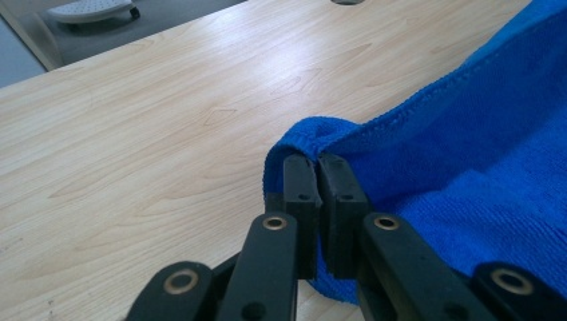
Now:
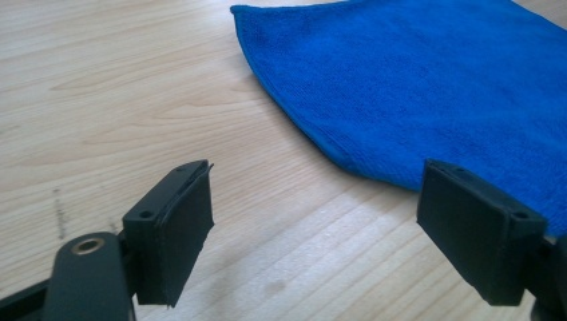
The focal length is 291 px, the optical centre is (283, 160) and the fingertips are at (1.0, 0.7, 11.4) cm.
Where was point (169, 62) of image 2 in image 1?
[150, 154]
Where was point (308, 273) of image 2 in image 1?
out of view
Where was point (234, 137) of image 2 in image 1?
[204, 228]
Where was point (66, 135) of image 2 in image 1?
[60, 244]
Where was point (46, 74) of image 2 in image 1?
[45, 182]
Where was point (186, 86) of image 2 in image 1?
[164, 178]
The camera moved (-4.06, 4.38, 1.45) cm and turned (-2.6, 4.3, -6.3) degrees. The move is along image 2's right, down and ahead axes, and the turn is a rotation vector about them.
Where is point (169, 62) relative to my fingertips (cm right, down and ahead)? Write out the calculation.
Match in image 1: (150, 154)
Lens distortion: small
Without the rotation = (150, 154) rotated by (2.6, -4.3, 6.3) degrees = (124, 124)
Shift in y = 124 − 62 = 62 px
Pixels from centre = 124 − 160 = -36 px
Depth = (focal length × move down − pixels from centre × move ahead) ÷ shift = (291 × 4.38 − (-36) × 1.45) ÷ 62 = (1274.58 − (-52.2)) ÷ 62 = 1326.78 ÷ 62 = 21.4 cm
Right of the camera ≈ -8.5 cm
Down from the camera ≈ -7.3 cm
Offset = (right, down, depth) − fingertips = (-8.5, -7.3, 21.4) − (1.0, 0.7, 11.4) = (-9.5, -8.0, 10.0) cm
Would the fingertips close on that exact spot? no
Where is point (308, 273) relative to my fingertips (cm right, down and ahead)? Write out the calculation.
Match in image 1: out of view, so can't triangulate
Estimated depth ≈ 13.2 cm
Right of the camera = (x − centre x) × depth ÷ focal length = (308 − 283) × 13.2 ÷ 291 = 1.1 cm
Down from the camera = (y − centre y) × depth ÷ focal length = (273 − 160) × 13.2 ÷ 291 = 5.1 cm
Offset = (right, down, depth) − fingertips = (1.1, 5.1, 13.2) − (1.0, 0.7, 11.4) = (0.1, 4.4, 1.8) cm
Would the fingertips close on that exact spot? no
